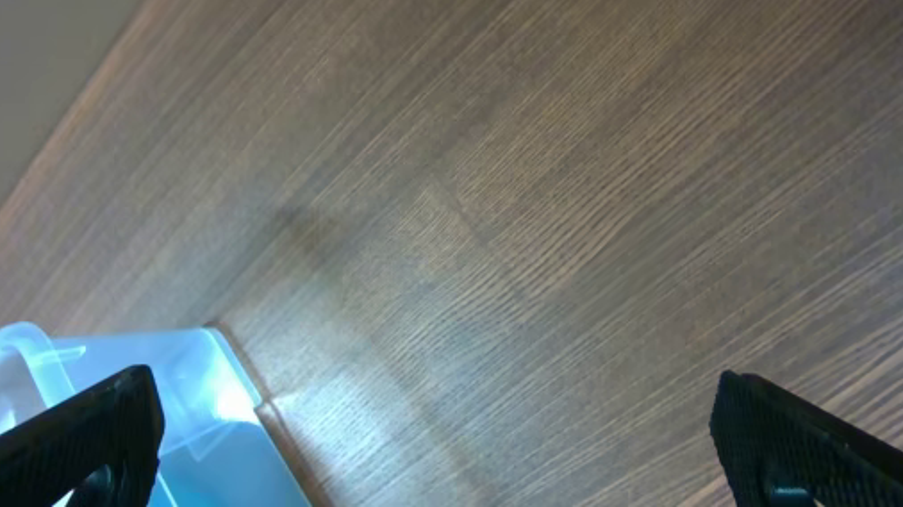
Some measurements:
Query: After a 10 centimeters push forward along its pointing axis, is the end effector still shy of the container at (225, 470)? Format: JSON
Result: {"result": true}
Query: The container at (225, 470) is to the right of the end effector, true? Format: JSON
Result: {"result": false}
